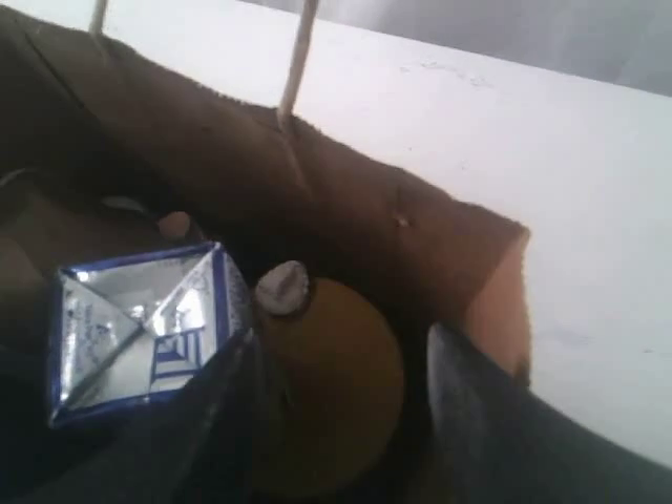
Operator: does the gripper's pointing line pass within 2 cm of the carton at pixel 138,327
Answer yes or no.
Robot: No.
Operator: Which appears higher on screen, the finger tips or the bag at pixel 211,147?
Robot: The bag at pixel 211,147.
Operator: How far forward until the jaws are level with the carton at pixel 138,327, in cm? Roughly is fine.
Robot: 1
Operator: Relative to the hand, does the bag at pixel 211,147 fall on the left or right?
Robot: left
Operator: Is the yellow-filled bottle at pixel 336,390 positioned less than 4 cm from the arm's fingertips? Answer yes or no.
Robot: No.
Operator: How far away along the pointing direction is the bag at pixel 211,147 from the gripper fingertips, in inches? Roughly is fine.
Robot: 3
